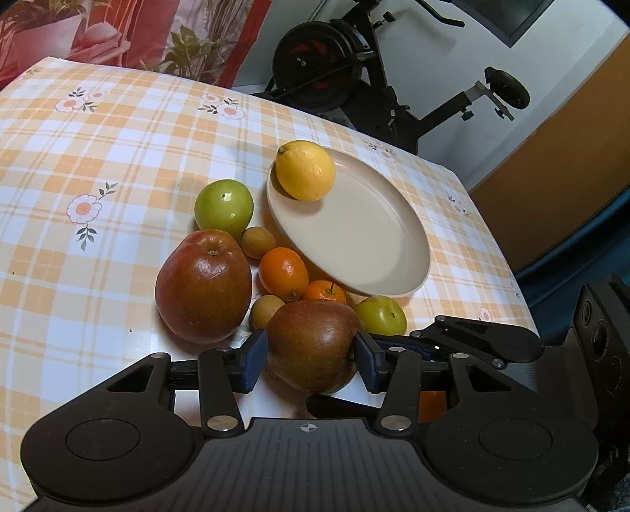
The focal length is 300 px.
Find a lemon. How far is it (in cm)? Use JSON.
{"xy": [305, 169], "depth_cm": 25.3}
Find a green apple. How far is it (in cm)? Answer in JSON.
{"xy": [224, 205], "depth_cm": 20.1}
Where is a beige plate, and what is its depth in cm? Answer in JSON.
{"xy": [364, 235], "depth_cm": 31.1}
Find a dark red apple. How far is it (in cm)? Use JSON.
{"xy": [204, 279], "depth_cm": 14.9}
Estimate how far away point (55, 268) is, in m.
0.15
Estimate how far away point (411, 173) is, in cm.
47.2
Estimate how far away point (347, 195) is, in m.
0.33
